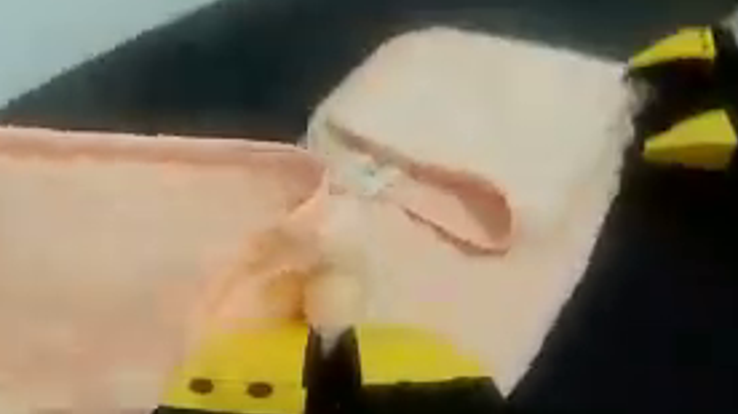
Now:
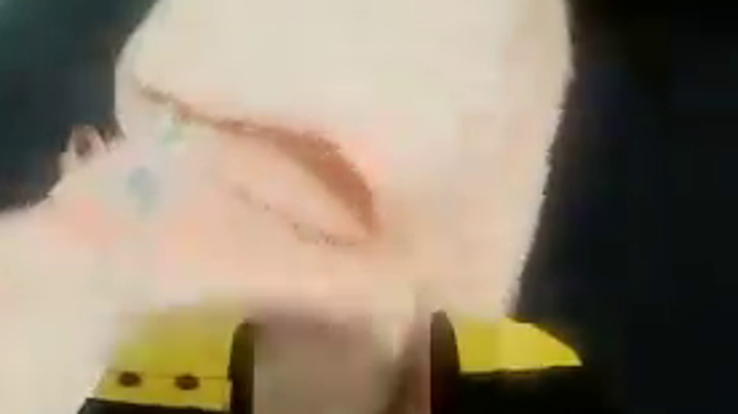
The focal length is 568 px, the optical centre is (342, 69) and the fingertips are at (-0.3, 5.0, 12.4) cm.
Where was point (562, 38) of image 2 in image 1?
[607, 194]
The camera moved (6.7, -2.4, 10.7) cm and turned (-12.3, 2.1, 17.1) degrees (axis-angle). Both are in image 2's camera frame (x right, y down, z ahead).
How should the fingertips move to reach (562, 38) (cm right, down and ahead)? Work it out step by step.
In image 1: (607, 194)
Lens distortion: too large to triangulate
Depth by eye ≈ 19.2 cm
Right of the camera ≈ 7.9 cm
Down from the camera ≈ -1.1 cm
Offset = (right, down, depth) − fingertips = (7.9, -1.1, 19.2) − (-0.3, 5.0, 12.4) = (8.2, -6.1, 6.8) cm
Would closing now pinch that exact spot? no
